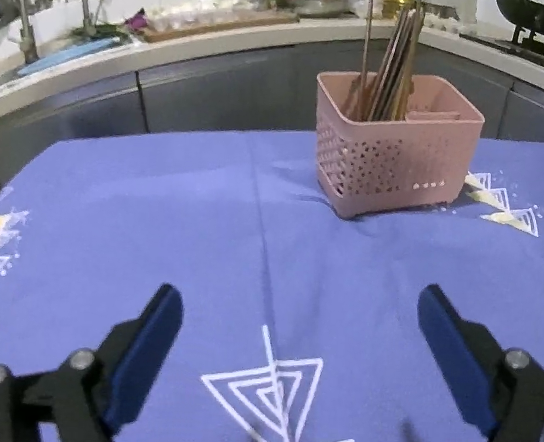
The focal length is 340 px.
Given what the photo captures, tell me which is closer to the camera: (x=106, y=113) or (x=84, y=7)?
(x=106, y=113)

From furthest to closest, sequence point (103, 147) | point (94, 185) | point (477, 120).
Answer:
point (103, 147), point (94, 185), point (477, 120)

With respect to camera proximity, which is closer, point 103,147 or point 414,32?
point 414,32

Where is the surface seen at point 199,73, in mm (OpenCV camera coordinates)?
(-160, -314, 666)

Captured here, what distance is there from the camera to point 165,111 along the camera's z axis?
680 mm

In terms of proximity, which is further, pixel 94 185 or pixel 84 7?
pixel 84 7

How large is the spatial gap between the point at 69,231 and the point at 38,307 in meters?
0.100

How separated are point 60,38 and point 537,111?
1.371 meters

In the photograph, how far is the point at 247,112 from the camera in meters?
0.771

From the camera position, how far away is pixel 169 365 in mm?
216

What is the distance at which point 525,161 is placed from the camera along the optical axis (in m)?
0.427

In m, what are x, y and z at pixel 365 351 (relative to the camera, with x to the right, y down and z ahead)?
(0.065, 0.093, 0.222)

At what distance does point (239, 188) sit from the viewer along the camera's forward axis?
36.8cm

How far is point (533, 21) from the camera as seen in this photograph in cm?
57.2

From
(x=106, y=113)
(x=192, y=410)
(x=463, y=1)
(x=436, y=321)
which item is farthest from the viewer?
(x=463, y=1)

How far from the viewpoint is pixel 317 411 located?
0.627ft

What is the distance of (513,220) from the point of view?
31.4 centimetres

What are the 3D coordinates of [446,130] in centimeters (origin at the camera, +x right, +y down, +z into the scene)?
(16.3, -8.4, 28.0)

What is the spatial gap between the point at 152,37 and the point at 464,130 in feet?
2.173

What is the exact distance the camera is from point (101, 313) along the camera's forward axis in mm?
245

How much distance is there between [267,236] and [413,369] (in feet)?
0.565

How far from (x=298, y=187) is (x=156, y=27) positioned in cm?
60.2

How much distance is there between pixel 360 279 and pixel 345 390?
0.324 ft
